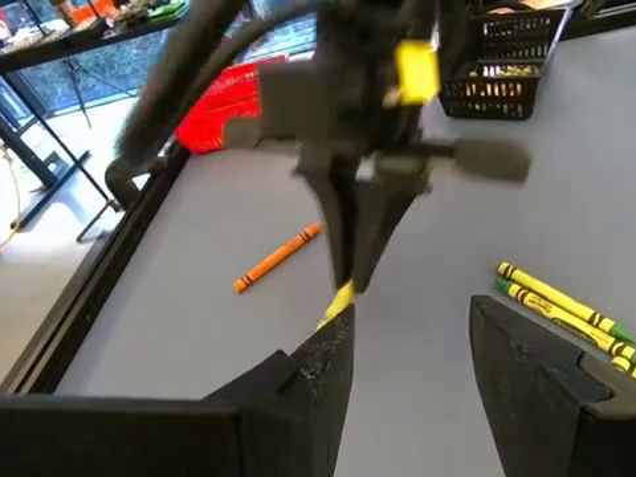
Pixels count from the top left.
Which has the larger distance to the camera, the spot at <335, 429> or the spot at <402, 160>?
the spot at <402, 160>
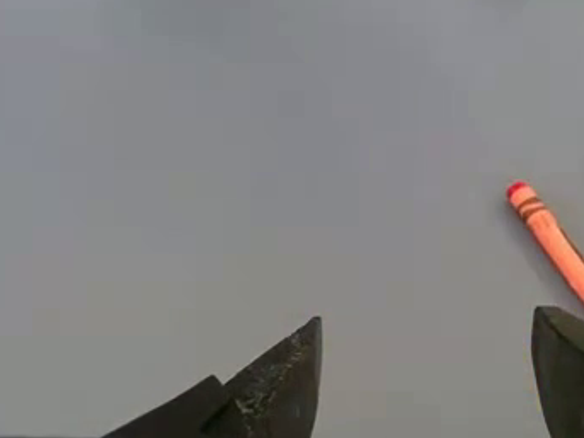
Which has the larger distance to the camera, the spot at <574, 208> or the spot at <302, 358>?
the spot at <574, 208>
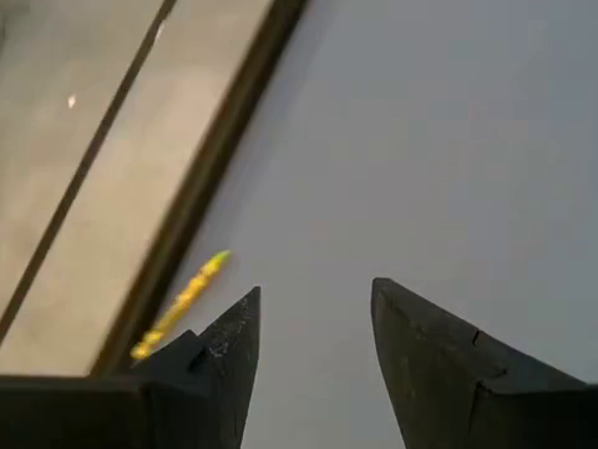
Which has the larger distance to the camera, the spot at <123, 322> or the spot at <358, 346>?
the spot at <123, 322>
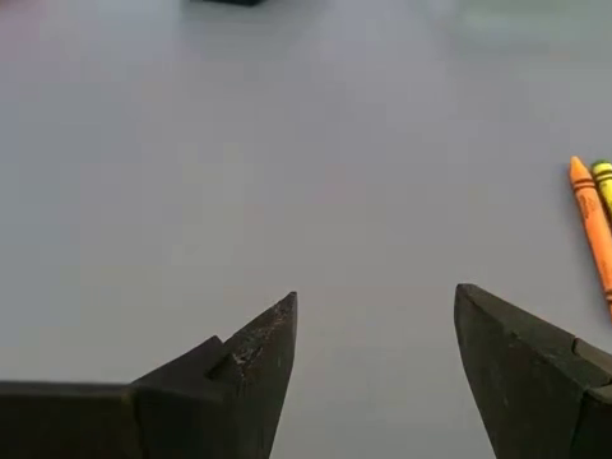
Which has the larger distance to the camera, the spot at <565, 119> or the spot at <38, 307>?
the spot at <565, 119>
